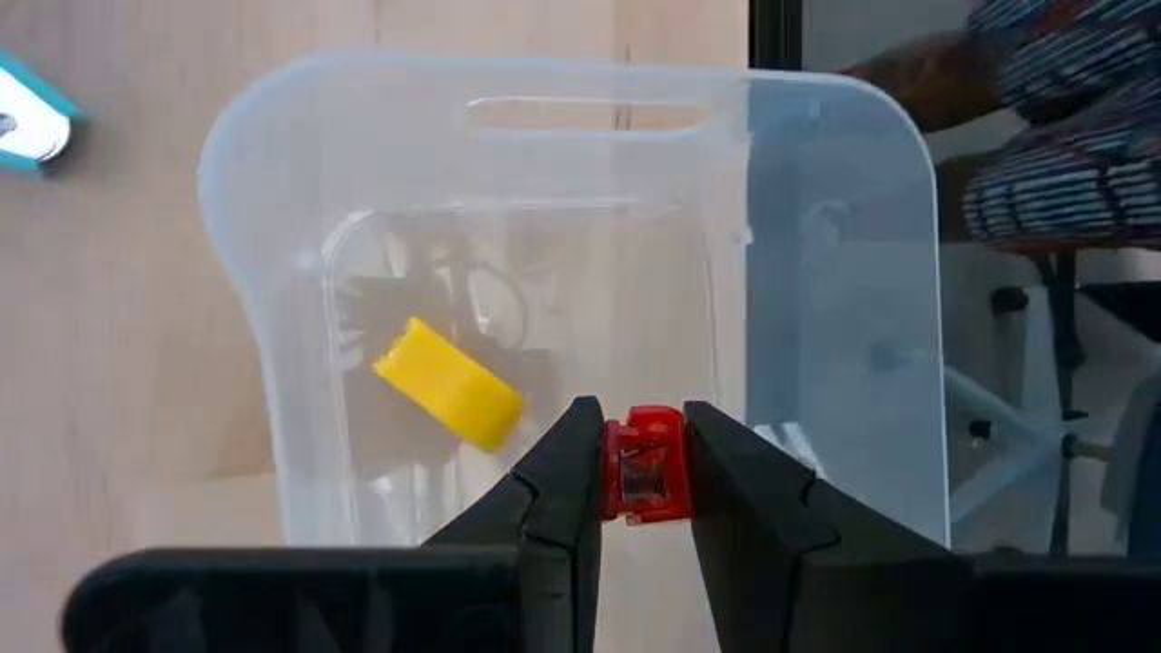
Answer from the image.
Query: Report the depth value at the yellow block near (x=445, y=381). [cm] A rough figure will do.
Result: 15 cm
Query: Estimate how far from the lens the light blue staple remover near (x=39, y=111) is. [cm] A rough figure will do.
Result: 13 cm
